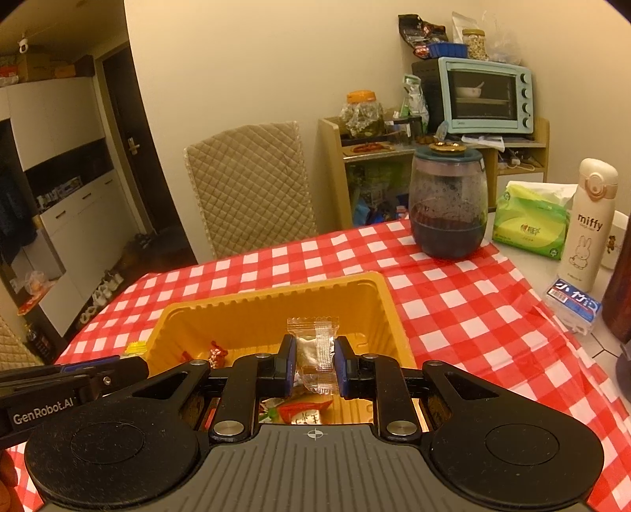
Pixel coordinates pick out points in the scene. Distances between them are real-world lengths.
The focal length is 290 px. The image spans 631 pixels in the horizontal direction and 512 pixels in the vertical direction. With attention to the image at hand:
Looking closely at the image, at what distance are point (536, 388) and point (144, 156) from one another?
3.273 meters

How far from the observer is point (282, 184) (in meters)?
1.032

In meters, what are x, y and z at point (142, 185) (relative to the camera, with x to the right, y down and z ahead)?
(-1.830, -0.920, 2.649)

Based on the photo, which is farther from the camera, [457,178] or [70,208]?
[70,208]

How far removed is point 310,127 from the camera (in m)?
1.126

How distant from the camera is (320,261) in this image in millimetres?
480

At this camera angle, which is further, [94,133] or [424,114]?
[94,133]

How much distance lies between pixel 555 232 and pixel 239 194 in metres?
0.967

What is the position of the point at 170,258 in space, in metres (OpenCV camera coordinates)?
(-1.255, -0.121, 2.361)

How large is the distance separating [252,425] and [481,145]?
3.597ft

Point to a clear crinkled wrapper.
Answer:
[318,345]

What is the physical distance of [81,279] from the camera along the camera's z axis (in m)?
1.784

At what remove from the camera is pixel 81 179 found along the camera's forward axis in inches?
77.26

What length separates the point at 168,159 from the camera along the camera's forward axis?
1.135m

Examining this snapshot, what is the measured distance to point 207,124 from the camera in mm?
1077

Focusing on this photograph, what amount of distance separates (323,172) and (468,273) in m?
0.963

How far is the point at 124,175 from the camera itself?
7.902 ft

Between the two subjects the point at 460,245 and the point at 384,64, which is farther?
the point at 384,64
